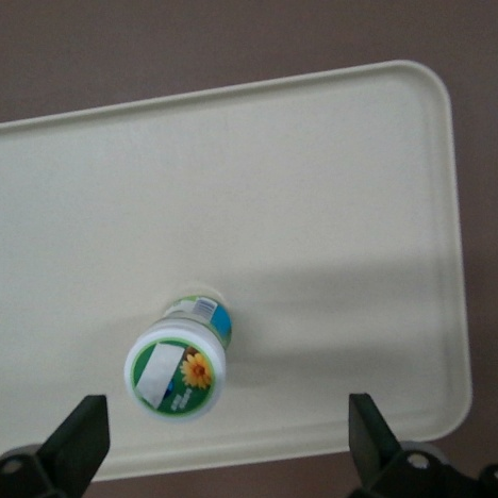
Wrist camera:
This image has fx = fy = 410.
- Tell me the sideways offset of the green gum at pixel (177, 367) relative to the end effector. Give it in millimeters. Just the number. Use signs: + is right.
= -33
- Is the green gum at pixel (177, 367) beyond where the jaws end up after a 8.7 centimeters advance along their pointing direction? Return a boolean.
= False
